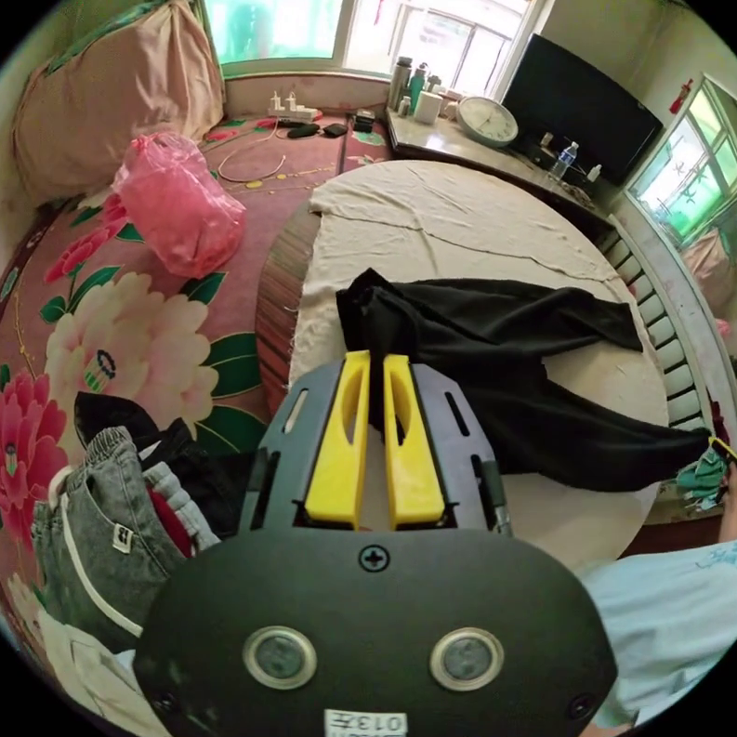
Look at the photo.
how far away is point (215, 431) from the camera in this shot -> 49.6 cm
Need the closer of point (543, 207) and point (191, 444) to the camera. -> Point (191, 444)
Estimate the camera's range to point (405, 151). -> 89.4 cm
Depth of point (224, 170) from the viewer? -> 84.4 cm
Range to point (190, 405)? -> 50.9 cm
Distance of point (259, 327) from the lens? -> 48.9 cm
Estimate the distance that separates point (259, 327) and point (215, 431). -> 24.3 cm
